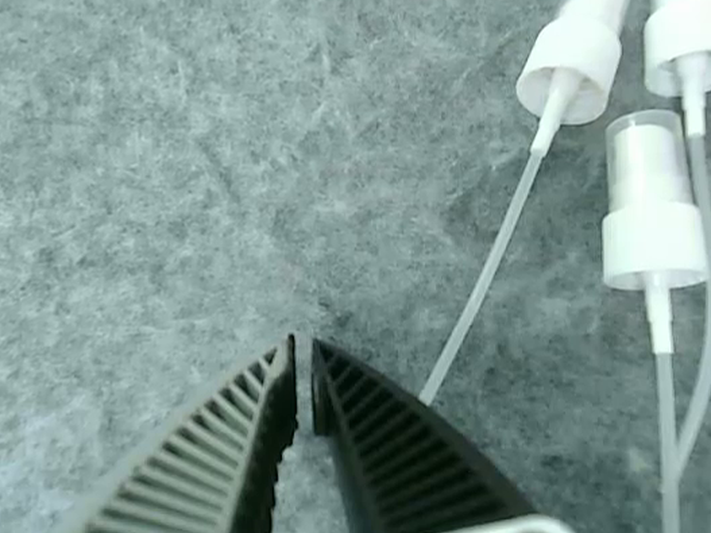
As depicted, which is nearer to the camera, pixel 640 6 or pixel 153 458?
pixel 153 458

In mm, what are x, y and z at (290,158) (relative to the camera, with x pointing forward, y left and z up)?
(165, 17, 29)

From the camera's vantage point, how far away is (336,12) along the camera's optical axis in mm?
174

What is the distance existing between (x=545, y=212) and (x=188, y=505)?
11.1 cm

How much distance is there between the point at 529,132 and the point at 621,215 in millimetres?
36

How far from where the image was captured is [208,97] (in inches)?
6.74

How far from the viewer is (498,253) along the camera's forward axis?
0.153 m

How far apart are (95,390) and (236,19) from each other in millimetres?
109

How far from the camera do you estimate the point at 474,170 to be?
0.523 ft

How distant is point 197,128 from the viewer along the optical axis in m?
0.169

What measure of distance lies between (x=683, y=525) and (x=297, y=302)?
10.3cm

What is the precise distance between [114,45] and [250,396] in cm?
11.7

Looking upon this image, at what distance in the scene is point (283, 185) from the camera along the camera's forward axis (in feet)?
0.536

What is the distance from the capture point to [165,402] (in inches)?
5.98

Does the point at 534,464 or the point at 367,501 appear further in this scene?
the point at 534,464

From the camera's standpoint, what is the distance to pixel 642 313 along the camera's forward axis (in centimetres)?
14.8

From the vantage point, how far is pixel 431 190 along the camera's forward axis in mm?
159

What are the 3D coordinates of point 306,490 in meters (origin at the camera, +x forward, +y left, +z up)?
(0.144, 0.012, -0.053)

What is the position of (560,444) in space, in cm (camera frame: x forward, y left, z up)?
(14.2, -4.8, -4.2)

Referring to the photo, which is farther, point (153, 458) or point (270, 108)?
point (270, 108)
